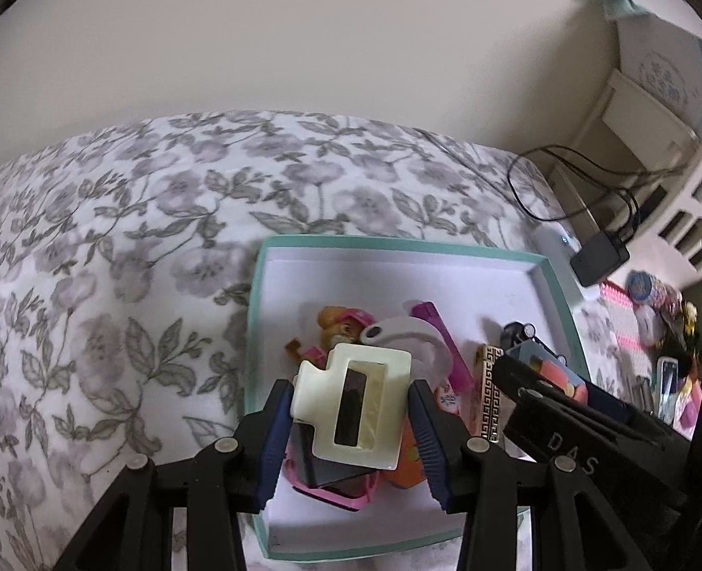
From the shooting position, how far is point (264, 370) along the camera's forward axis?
0.680 ft

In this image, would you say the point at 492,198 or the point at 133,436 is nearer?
the point at 133,436

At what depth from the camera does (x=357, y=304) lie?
0.815ft

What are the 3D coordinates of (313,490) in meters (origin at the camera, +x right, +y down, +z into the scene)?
(-0.023, 0.121, 0.151)

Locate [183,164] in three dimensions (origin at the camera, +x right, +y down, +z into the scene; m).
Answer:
(-0.206, -0.154, 0.317)

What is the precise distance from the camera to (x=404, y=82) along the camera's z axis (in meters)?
0.396

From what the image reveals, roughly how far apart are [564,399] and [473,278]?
20.2 cm

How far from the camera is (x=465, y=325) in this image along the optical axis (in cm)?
25.5

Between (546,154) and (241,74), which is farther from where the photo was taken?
(546,154)

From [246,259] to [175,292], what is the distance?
0.069 meters

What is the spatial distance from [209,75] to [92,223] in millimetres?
282

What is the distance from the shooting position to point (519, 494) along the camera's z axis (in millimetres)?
57

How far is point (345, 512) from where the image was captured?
0.532 feet

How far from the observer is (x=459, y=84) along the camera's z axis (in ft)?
1.298

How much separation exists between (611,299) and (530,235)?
186 mm

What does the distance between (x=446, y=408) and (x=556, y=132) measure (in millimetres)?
580

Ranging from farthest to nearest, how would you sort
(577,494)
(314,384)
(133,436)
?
(133,436)
(314,384)
(577,494)

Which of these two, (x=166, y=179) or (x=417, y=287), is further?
(x=166, y=179)

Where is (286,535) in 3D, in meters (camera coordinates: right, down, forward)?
(-0.043, 0.162, 0.147)

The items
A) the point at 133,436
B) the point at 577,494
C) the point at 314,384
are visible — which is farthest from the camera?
the point at 133,436

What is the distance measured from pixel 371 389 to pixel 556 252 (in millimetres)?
320

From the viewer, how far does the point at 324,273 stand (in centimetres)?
25.9

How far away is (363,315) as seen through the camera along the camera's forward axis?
0.665 feet
